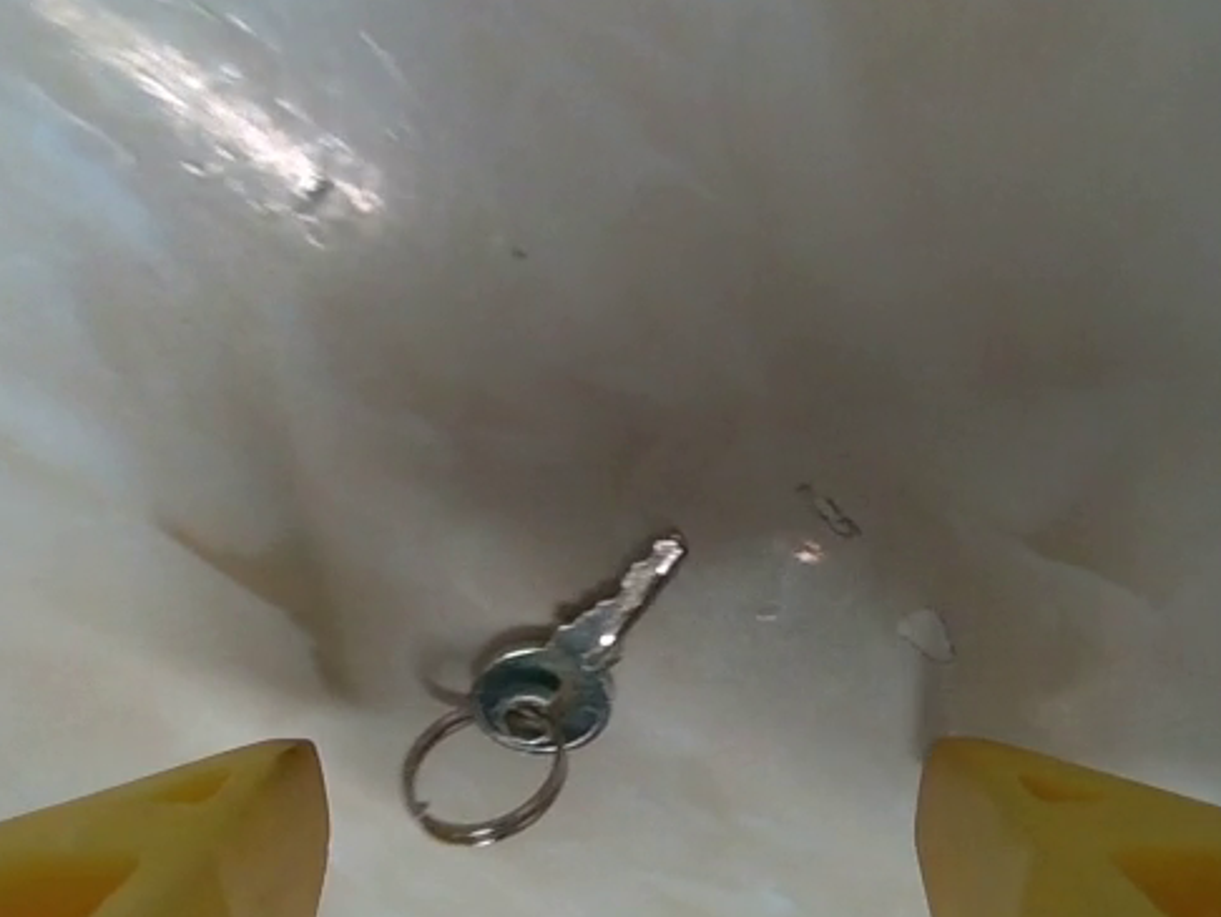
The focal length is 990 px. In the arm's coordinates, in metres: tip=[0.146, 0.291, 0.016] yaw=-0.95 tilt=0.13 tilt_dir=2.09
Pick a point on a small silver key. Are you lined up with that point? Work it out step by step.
Small silver key: pixel (596, 621)
Spot straight below the gripper: (631, 730)
Gap right in the picture ≈ -0.004 m
Gap up in the picture ≈ 0.014 m
Picture right, in the arm's axes = (cos(yaw), sin(yaw)) = (cos(-0.95), sin(-0.95)) = (0.582, -0.813)
Picture up, in the arm's axes = (-sin(yaw), cos(yaw)) = (0.813, 0.582)
Move = gap right · picture right + gap up · picture up = -0.004 · (0.582, -0.813) + 0.014 · (0.813, 0.582) = (0.009, 0.011) m
New position = tip + move = (0.146, 0.291) + (0.009, 0.011) = (0.155, 0.302) m
Length of the move = √(0.009² + 0.011²) = 0.014 m
Lined up (within 0.02 m)? 0.014 < 0.02, so yes
